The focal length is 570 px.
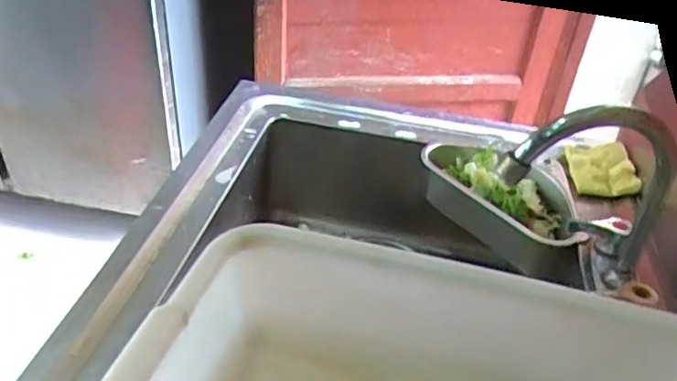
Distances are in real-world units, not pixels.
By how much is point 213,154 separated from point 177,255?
6.10 inches

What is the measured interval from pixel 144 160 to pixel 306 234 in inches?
39.51

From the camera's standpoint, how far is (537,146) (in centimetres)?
45.1

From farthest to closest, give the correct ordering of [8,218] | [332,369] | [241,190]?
[8,218]
[241,190]
[332,369]

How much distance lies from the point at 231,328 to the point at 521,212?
403 mm

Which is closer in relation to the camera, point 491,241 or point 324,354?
point 324,354

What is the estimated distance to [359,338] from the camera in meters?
0.47

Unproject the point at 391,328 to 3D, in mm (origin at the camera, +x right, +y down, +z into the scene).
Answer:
(43, 112, 466)

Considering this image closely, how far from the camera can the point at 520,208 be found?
69.9 centimetres

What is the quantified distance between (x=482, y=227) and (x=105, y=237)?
119.8 centimetres

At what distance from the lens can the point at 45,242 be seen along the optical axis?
5.593 feet

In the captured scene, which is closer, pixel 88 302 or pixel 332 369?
pixel 332 369

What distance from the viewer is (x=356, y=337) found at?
1.532 ft

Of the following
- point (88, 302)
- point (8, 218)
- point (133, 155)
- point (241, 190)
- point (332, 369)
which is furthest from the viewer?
point (8, 218)

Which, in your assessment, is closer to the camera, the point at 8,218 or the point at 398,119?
the point at 398,119

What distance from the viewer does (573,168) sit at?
0.73 metres

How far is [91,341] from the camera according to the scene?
48.3 centimetres

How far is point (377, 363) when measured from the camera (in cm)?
46.2

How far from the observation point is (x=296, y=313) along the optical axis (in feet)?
1.52

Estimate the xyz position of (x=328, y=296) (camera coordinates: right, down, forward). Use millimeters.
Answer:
(-8, 86, 467)

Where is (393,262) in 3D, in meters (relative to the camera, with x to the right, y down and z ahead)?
(0.044, 0.057, 0.456)

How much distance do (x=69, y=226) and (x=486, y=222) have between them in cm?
130.2

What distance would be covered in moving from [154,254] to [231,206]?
145mm
